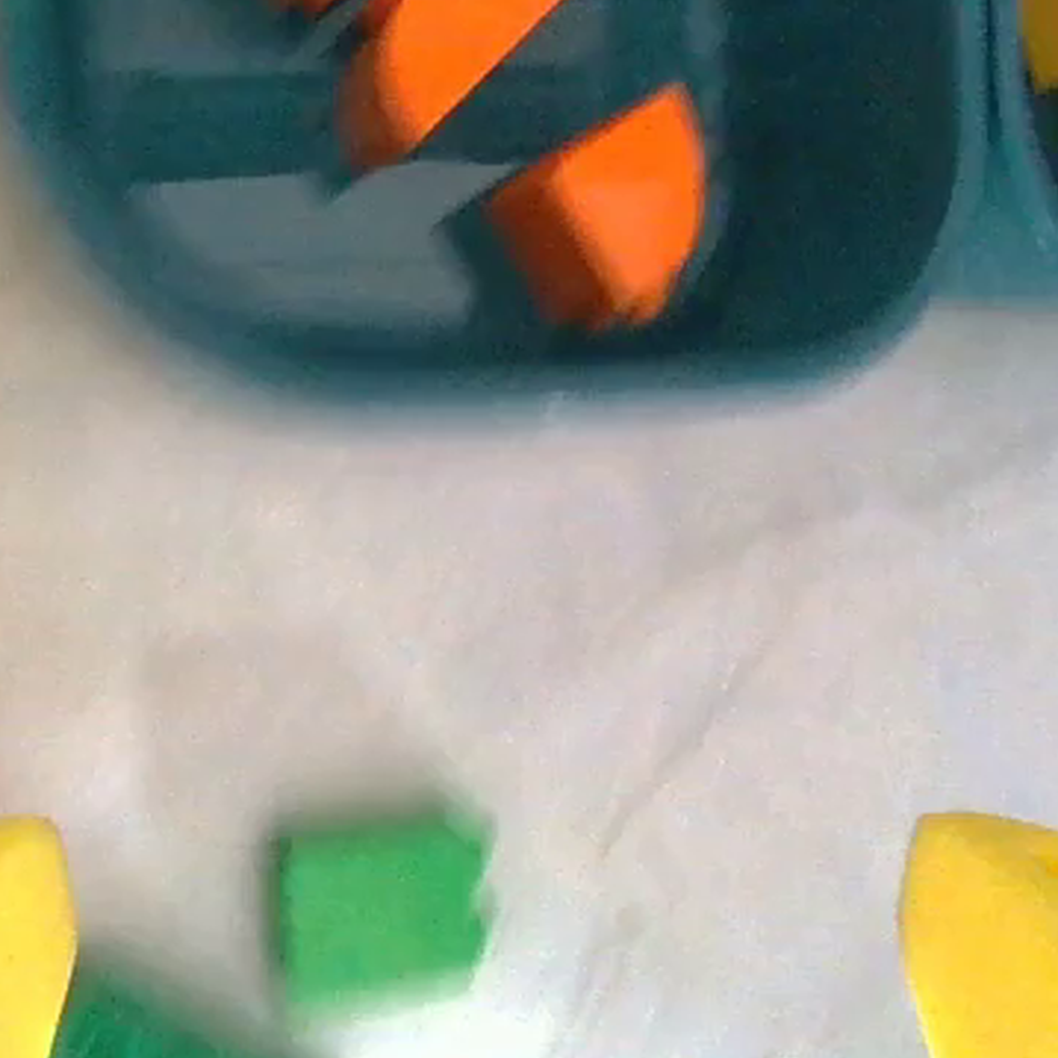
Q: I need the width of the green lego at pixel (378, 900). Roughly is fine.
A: approximately 4 cm
